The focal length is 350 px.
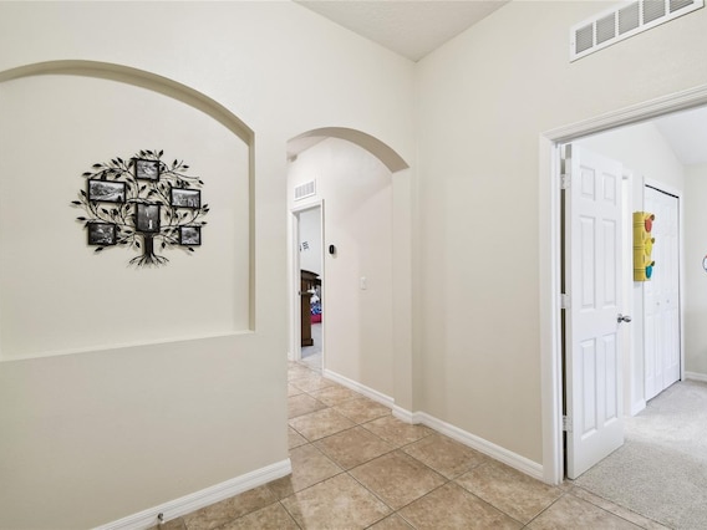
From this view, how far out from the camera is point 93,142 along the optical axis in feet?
6.18

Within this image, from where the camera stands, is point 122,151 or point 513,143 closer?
point 122,151

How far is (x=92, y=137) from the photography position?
1.88m

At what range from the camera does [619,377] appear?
2711 mm

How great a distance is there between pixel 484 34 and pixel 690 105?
4.78 feet

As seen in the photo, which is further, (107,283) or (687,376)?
(687,376)

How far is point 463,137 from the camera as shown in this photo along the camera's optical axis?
2.78 m

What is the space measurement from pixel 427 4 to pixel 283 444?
3227 millimetres

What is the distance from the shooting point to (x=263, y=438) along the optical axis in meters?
2.31

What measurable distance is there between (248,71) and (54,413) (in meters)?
2.20

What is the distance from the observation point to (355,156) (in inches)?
155

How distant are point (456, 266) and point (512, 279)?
479 millimetres

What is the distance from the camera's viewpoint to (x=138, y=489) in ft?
6.33

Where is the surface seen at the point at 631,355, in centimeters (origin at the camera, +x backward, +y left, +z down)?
(-337, -266, 86)

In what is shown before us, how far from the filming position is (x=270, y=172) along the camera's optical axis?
236cm

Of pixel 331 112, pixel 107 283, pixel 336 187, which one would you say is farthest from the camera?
pixel 336 187

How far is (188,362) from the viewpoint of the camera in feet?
6.82

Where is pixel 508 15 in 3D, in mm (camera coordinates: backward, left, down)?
(-2466, -1084, -1746)

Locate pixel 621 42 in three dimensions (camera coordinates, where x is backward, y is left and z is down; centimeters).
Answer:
(-193, -147, -122)

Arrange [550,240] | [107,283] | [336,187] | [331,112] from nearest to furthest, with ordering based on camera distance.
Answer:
1. [107,283]
2. [550,240]
3. [331,112]
4. [336,187]

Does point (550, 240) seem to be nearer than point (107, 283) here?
No

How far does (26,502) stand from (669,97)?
3701mm

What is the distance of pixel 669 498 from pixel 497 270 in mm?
1666
